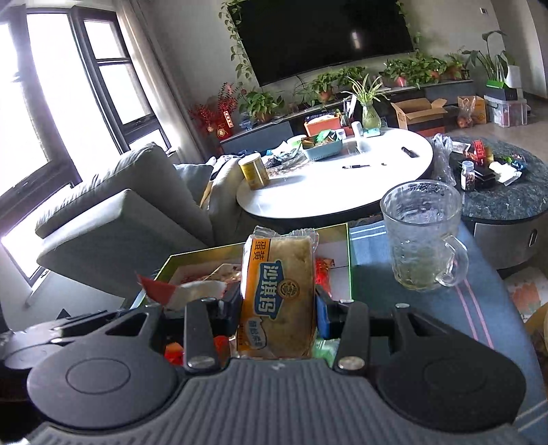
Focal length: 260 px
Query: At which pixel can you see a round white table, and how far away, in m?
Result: (342, 185), 0.69 meters
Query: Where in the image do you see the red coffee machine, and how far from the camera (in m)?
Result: no red coffee machine in view
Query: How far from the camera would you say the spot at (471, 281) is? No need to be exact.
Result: 0.21 meters
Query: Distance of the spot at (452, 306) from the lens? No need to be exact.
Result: 0.20 meters
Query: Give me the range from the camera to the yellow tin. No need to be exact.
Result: 0.87 meters
